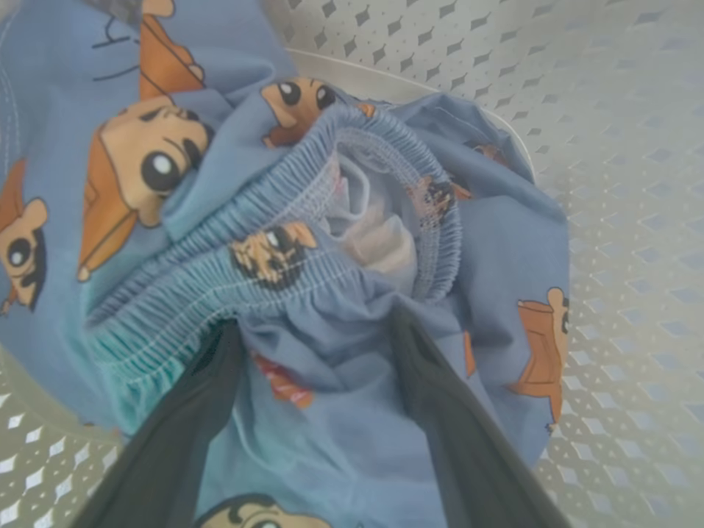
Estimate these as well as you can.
* **farther of the point at (545, 132) and the point at (376, 255):** point at (545, 132)
* **the point at (693, 323) camera range (inches):** 4
* **the blue fabric at pixel (499, 249) ↔ the point at (588, 380) distance (inches):** 3
